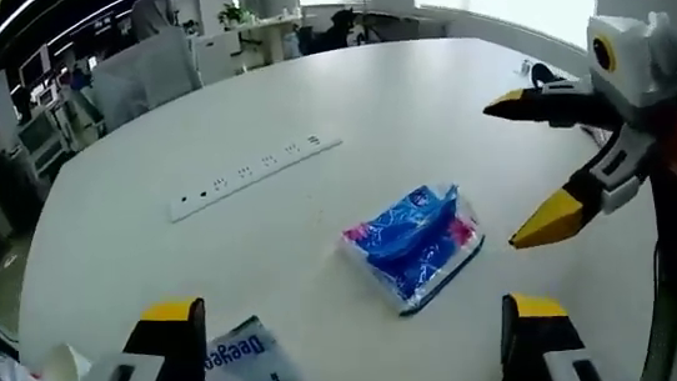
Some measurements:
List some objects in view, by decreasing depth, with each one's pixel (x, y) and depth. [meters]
- green potted plant: [230, 16], 2.556 m
- white power strip: [185, 205], 0.329 m
- blue white plastic package: [414, 247], 0.239 m

